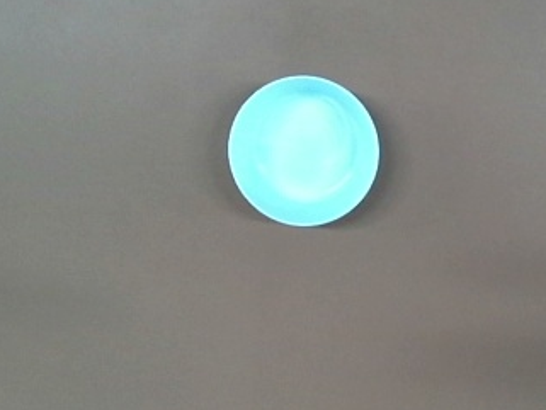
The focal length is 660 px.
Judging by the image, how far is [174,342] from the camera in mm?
622

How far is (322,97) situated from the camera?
549mm

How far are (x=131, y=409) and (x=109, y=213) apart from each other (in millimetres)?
188

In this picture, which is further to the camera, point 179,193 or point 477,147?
point 179,193

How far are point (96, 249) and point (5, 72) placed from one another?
165 mm

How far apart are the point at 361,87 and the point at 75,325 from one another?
13.29 inches

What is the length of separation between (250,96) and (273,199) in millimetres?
90

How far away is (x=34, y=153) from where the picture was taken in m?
0.607

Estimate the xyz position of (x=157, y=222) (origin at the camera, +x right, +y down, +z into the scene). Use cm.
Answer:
(-10.0, 1.6, 60.4)

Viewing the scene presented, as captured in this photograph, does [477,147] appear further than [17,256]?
No

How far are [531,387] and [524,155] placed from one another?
0.723ft

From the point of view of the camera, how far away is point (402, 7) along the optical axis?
1.794ft

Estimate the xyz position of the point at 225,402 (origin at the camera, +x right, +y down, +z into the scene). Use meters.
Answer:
(-0.044, 0.187, 0.627)

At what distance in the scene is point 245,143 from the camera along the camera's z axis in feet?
1.840

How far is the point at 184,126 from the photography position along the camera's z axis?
1.926 feet

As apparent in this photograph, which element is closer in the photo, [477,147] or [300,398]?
[477,147]

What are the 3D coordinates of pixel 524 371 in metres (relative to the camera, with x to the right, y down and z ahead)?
(0.236, 0.157, 0.586)

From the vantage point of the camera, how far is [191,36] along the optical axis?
573mm

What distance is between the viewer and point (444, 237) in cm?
57.5

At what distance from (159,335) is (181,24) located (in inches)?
10.88

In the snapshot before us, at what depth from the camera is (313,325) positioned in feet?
1.981
